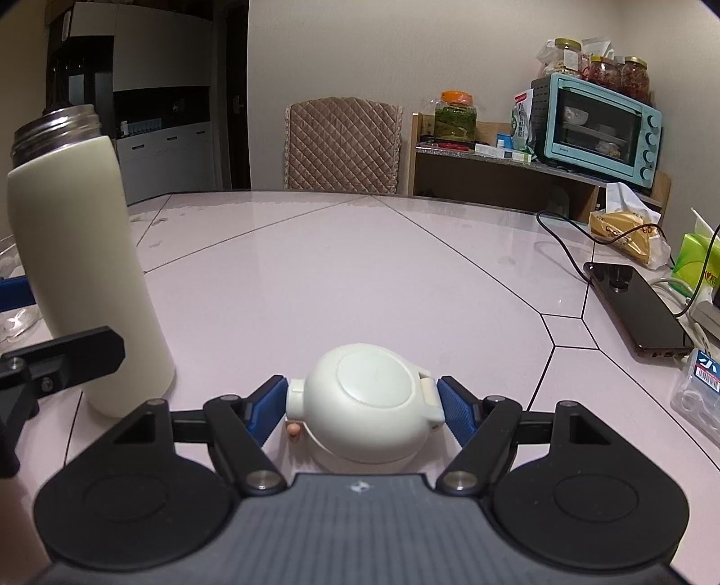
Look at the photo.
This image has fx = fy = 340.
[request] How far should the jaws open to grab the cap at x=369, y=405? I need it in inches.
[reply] 2.3 inches
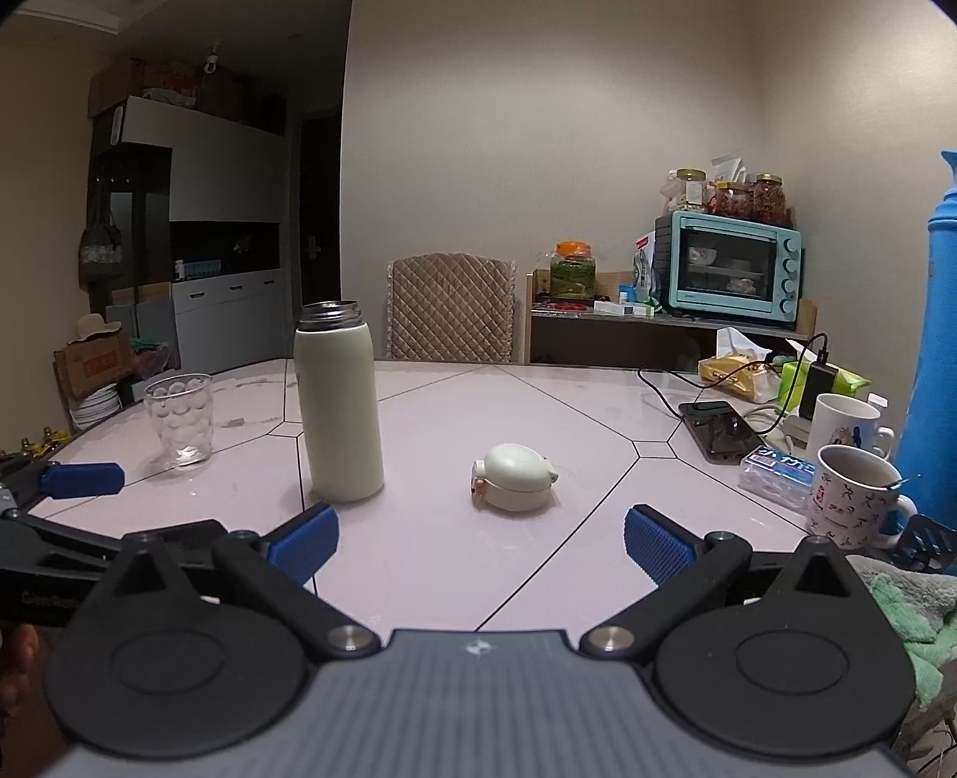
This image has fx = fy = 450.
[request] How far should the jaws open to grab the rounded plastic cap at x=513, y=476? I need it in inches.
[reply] 2.7 inches
